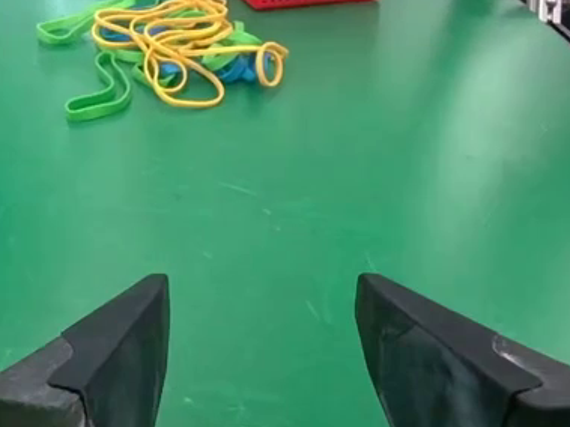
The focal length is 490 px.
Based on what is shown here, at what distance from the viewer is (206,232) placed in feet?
0.674

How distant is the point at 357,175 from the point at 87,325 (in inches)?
7.56

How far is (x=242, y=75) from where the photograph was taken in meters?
0.294

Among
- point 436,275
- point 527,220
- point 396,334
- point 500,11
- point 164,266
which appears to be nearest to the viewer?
point 396,334

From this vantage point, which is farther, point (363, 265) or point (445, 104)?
point (445, 104)

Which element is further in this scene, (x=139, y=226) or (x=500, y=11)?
(x=500, y=11)

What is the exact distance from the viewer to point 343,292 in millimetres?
195

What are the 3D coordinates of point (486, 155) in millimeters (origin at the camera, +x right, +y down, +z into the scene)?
(109, -32, 283)

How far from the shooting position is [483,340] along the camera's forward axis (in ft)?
0.252

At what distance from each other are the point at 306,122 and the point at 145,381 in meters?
0.216

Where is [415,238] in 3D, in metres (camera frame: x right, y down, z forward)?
(0.057, 0.011, 0.225)

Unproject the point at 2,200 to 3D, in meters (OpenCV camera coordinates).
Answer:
(-0.123, -0.006, 0.197)

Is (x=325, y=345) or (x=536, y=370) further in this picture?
(x=325, y=345)

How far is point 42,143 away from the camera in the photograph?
0.752 ft

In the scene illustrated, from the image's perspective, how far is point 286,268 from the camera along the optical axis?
19.9 centimetres

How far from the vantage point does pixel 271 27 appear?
0.365m

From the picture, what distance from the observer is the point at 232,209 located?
0.218 m

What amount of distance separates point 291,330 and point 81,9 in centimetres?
29.7

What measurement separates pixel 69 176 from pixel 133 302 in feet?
0.501

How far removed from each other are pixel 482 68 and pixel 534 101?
4.5 cm

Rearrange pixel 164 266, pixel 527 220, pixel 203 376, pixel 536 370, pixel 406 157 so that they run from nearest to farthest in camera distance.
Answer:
pixel 536 370 < pixel 203 376 < pixel 164 266 < pixel 527 220 < pixel 406 157

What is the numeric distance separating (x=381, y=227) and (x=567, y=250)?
8.5cm

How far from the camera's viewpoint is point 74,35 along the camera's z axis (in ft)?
1.002
